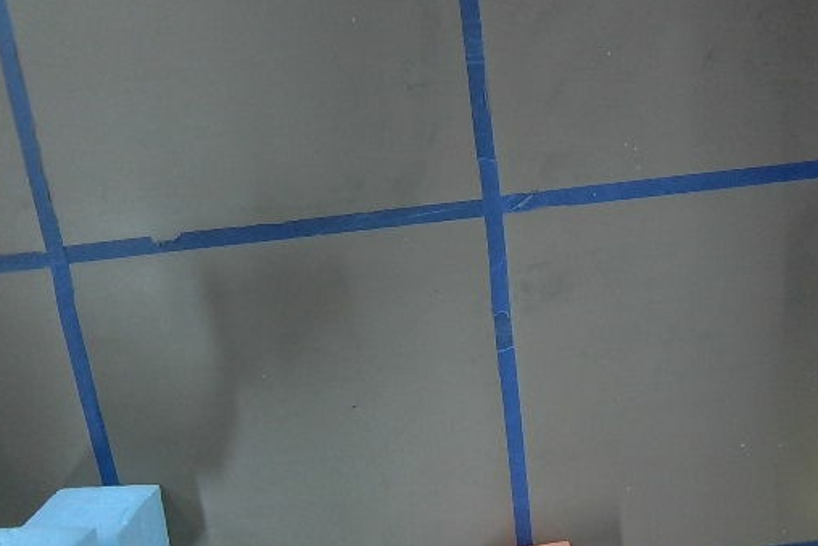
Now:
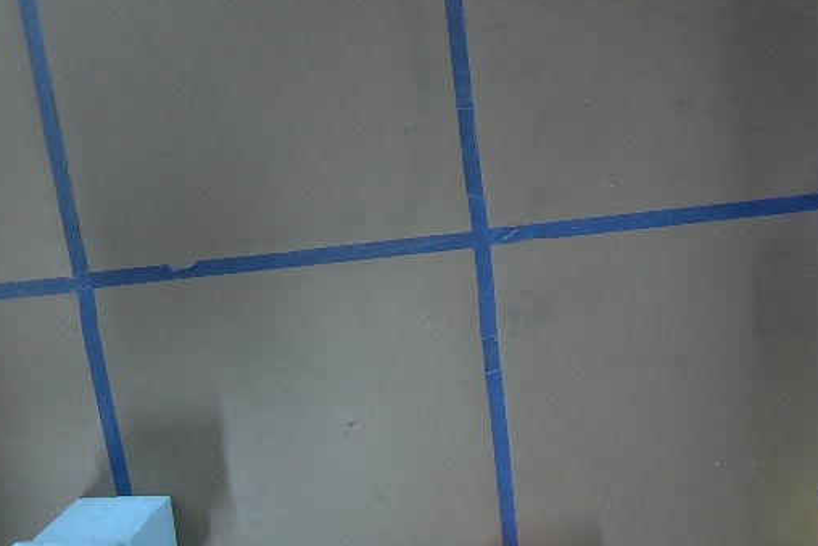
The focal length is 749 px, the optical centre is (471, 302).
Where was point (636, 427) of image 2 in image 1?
[658, 407]
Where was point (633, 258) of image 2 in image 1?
[657, 227]
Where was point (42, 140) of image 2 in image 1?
[6, 100]
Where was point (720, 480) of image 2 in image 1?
[745, 462]
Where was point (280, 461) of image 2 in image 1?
[278, 447]
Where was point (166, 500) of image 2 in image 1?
[155, 489]
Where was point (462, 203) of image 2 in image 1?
[473, 168]
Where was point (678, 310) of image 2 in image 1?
[705, 282]
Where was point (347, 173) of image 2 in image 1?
[345, 134]
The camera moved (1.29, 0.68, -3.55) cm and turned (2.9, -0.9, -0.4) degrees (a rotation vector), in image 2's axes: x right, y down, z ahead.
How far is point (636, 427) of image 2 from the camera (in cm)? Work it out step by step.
In image 1: (658, 407)
Lens distortion: small
Without the rotation = (658, 407) rotated by (-2.9, 0.9, 0.4) degrees = (671, 448)
Shift in x = 671 - 636 = 35 px
Pixels from centre = 671 - 471 = 200 px
Depth = (focal length * move right - pixels from centre * move ahead) / shift = (749 * 1.29 - 200 * (-3.55)) / 35 = (966.21 - (-710)) / 35 = 1676.21 / 35 = 47.9 cm
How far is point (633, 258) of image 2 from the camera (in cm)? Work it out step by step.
In image 1: (657, 227)
Lens distortion: small
Without the rotation = (657, 227) rotated by (-2.9, 0.9, 0.4) degrees = (669, 266)
Shift in x = 669 - 633 = 36 px
Pixels from centre = 669 - 471 = 198 px
Depth = (focal length * move right - pixels from centre * move ahead) / shift = (749 * 1.29 - 198 * (-3.55)) / 36 = (966.21 - (-702.9)) / 36 = 1669.11 / 36 = 46.4 cm
